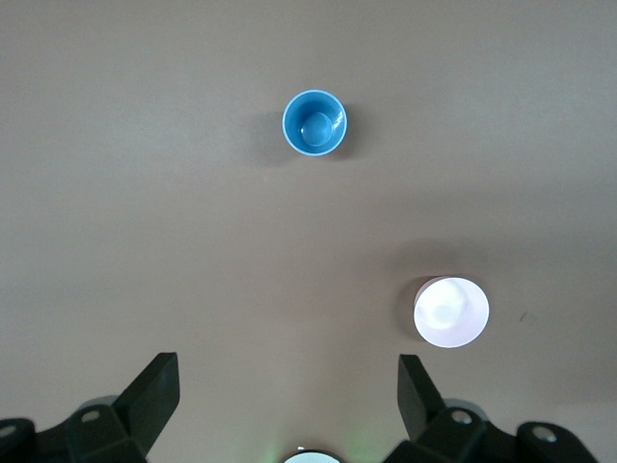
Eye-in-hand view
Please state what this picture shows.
The picture shows a blue round container and a whitish round container on a plain greyish surface, with two black gripper fingers at the lower edge.
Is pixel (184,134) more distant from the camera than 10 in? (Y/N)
Y
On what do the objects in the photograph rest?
They rest on a plain greyish surface.
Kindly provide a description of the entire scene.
A plain greyish surface holds a blue, cup-like container near the top and a brightly lit, whitish round container at the lower right. Two black gripper fingers enter from the bottom corners, and part of another pale, rounded object is visible between them at the bottom edge.
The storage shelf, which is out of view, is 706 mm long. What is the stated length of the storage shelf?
706 mm
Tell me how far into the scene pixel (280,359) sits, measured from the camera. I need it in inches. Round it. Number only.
26
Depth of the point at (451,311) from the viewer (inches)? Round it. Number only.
25
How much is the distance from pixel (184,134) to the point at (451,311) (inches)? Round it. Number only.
21
